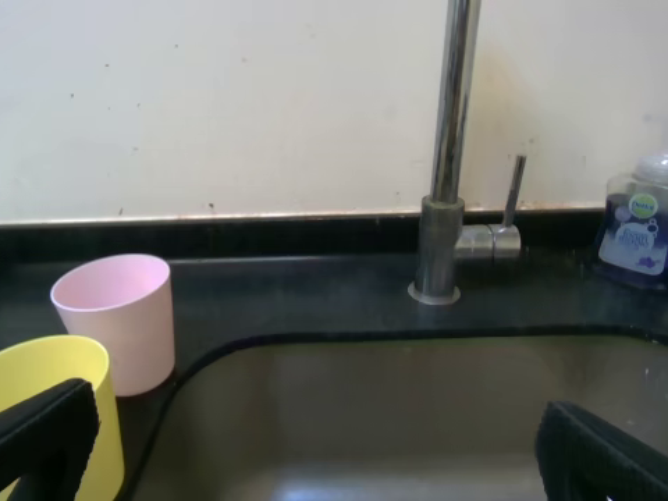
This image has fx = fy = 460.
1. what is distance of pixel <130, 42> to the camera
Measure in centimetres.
37.0 cm
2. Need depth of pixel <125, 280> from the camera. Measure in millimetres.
325 mm
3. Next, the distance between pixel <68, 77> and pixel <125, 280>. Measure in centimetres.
19.3 cm
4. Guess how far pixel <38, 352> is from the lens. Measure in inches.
9.5 in
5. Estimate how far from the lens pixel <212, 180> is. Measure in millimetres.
419 mm
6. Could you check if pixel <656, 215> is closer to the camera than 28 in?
yes
